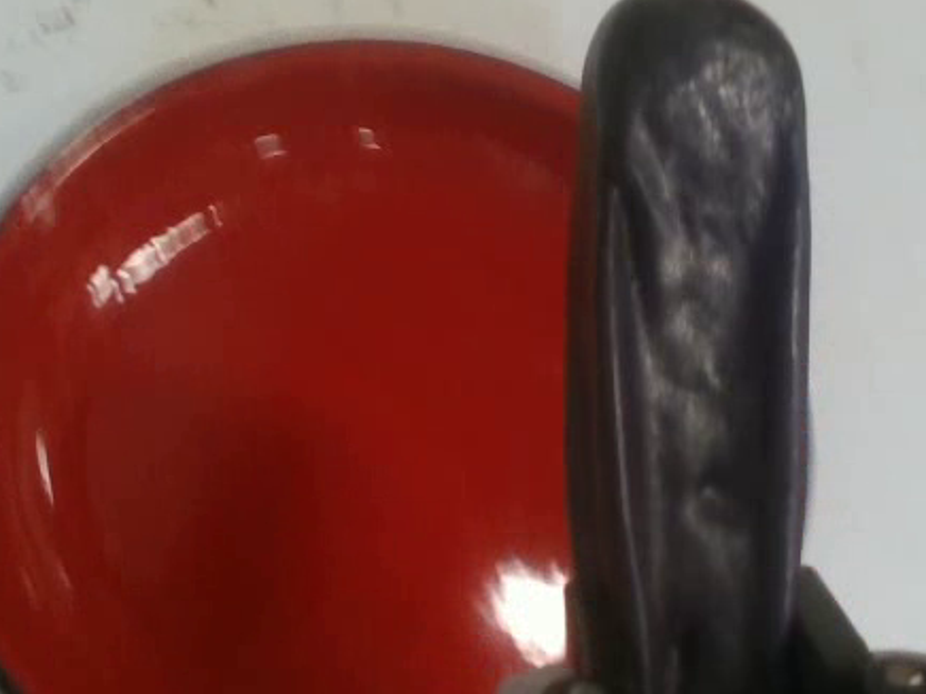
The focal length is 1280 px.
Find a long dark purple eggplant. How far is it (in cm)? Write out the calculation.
Location: (689, 251)
Endpoints: (567, 416), (805, 414)
Size in pixels = sqrt((805 - 567)^2 + (416 - 414)^2) = 238 px
Physical size ≈ 3.1 cm
Distance from the camera = focal length * physical size / size in pixels = 1280 * 3.1 / 238 = 16.7 cm
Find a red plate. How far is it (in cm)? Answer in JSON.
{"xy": [245, 484], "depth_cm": 37.5}
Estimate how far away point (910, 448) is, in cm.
41.6
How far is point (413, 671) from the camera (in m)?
0.367
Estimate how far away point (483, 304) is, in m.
0.402
